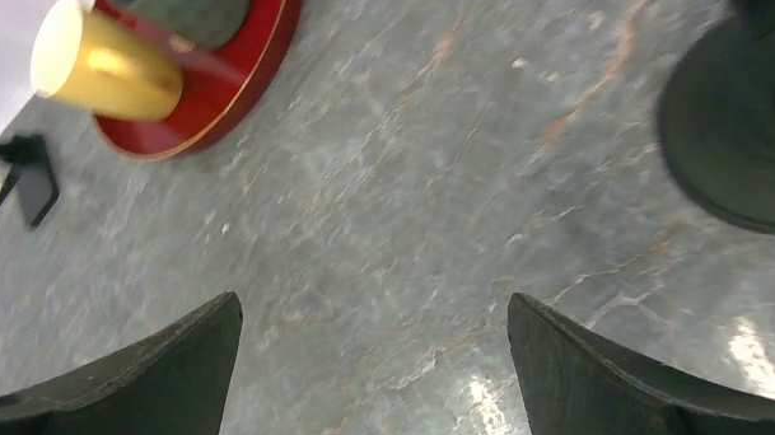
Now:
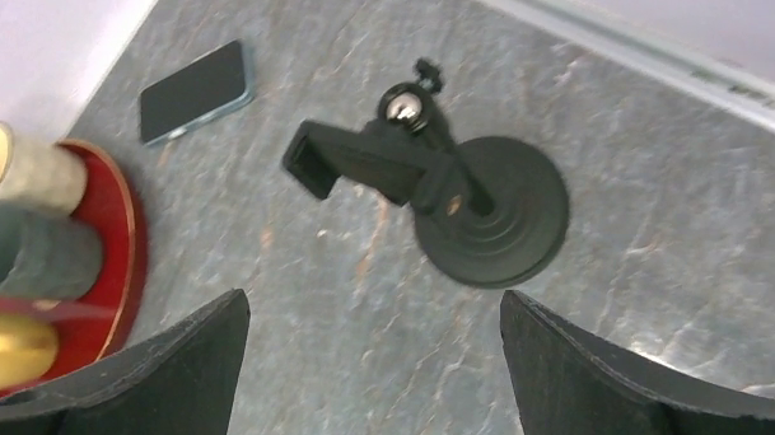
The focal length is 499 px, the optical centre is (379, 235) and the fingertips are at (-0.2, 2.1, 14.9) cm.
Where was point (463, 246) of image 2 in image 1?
[733, 150]
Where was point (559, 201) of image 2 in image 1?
out of view
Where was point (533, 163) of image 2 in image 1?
out of view
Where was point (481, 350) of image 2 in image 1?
[679, 298]
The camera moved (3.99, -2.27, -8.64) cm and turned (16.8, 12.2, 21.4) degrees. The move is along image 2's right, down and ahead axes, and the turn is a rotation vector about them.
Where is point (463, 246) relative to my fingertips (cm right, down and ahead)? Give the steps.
Match in image 1: (733, 150)
Lens distortion: small
With the camera's turn undone = (733, 150) rotated by (-16.8, -12.2, -21.4) degrees = (564, 207)
Parallax in x = 564 − 463 = 101 px
Pixels from centre = 564 − 379 = 185 px
Depth = (focal length × move right − pixels from centre × move ahead) ÷ parallax = (499 × 3.99 − 185 × (-8.64)) ÷ 101 = (1991.01 − (-1598.4)) ÷ 101 = 3589.41 ÷ 101 = 35.5 cm
Right of the camera = (x − centre x) × depth ÷ focal length = (463 − 379) × 35.5 ÷ 499 = 6.0 cm
Down from the camera = (y − centre y) × depth ÷ focal length = (246 − 235) × 35.5 ÷ 499 = 0.8 cm
Offset = (right, down, depth) − fingertips = (6.0, 0.8, 35.5) − (-0.2, 2.1, 14.9) = (6.2, -1.3, 20.6) cm
Is that point where the fingertips would close? no
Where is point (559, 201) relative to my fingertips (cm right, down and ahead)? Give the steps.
Match in image 1: out of view, so can't triangulate
Estimated depth ≈ 33.2 cm
Right of the camera = (x − centre x) × depth ÷ focal length = (559 − 379) × 33.2 ÷ 499 = 12.0 cm
Down from the camera = (y − centre y) × depth ÷ focal length = (201 − 235) × 33.2 ÷ 499 = -2.3 cm
Offset = (right, down, depth) − fingertips = (12.0, -2.3, 33.2) − (-0.2, 2.1, 14.9) = (12.2, -4.4, 18.3) cm
Is that point where the fingertips would close? no
